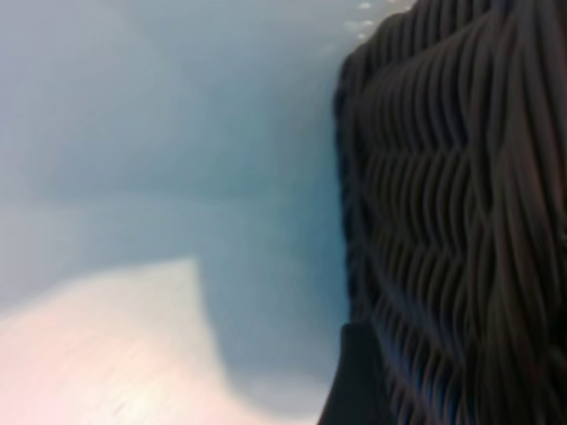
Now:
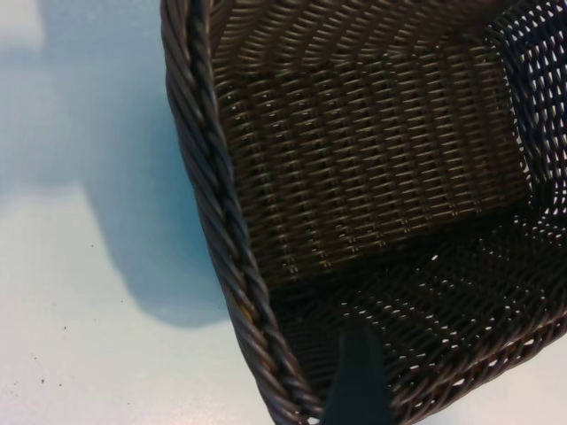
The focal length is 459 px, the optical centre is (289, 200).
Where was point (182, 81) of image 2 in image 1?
moved
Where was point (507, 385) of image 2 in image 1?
out of view
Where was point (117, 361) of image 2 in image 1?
out of view
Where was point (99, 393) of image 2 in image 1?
out of view
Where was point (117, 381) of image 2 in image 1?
out of view
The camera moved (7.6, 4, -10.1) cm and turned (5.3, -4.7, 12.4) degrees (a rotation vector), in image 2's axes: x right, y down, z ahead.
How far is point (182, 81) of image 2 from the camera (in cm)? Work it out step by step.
In image 1: it moved, so can't triangulate
Depth ≈ 12.9 cm
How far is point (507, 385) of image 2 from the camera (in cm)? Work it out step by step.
In image 1: out of view, so can't triangulate
Depth ≈ 28.6 cm
